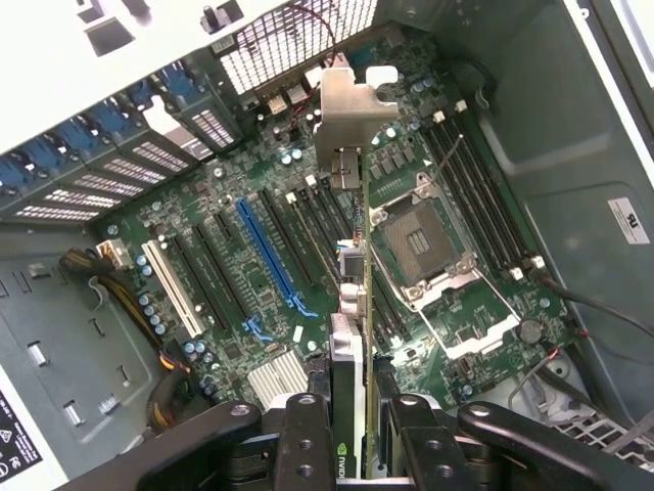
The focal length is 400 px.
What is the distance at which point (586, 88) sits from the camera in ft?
0.699

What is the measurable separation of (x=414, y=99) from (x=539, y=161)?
11.1 centimetres

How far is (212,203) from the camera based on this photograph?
0.334 metres

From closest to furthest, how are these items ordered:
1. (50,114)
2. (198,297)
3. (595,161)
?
1. (50,114)
2. (595,161)
3. (198,297)

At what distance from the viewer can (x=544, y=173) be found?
0.962 feet

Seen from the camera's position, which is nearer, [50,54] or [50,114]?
[50,114]

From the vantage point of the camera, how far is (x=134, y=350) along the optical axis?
31.0 cm

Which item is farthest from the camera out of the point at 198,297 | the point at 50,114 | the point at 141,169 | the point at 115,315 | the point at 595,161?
the point at 198,297

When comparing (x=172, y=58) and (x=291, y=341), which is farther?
(x=291, y=341)

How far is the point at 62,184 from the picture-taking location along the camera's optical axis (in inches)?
9.24

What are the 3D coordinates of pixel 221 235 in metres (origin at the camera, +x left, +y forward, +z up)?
(0.087, 0.335, 0.012)

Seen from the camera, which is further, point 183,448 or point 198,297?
point 198,297

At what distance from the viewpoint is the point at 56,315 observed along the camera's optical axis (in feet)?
0.811

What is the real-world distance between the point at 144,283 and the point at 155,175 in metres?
0.092

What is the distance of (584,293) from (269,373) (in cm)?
26.3

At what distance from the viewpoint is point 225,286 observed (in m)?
0.335

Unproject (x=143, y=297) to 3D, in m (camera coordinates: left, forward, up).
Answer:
(0.150, 0.330, -0.038)

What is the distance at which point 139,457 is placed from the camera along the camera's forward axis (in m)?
0.082

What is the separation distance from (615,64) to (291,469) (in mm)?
228

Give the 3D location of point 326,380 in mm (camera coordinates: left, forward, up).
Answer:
(0, 134, -43)

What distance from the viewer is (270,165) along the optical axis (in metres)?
0.335

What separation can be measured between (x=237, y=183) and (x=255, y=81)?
8.4 centimetres

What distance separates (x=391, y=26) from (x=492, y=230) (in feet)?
0.599
